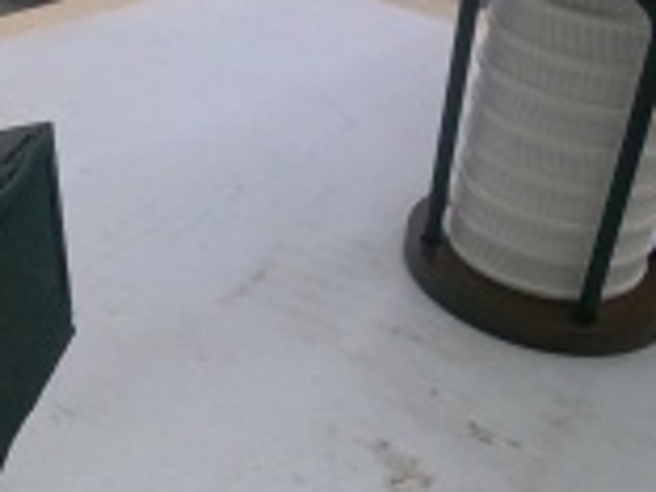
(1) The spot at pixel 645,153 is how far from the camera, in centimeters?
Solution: roughly 29.5cm
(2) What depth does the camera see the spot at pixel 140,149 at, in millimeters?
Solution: roughly 409mm
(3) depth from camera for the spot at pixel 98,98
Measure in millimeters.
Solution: roughly 451mm
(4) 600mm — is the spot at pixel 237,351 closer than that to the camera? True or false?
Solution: true
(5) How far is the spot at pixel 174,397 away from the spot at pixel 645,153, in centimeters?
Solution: roughly 16.7cm
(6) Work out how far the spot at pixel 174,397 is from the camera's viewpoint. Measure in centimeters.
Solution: roughly 27.6cm
